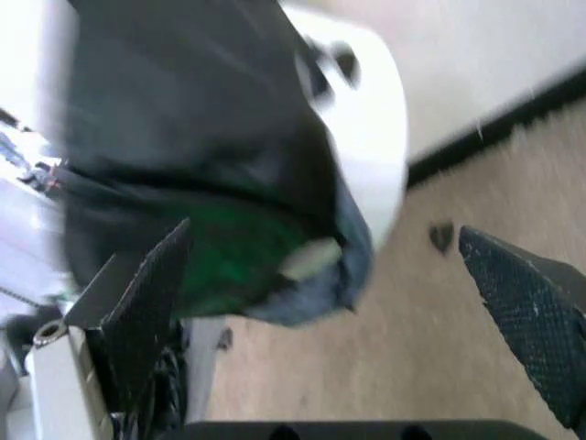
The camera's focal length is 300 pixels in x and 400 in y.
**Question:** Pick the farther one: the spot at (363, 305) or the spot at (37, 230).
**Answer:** The spot at (37, 230).

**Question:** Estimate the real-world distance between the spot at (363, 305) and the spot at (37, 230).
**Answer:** About 129.2cm.

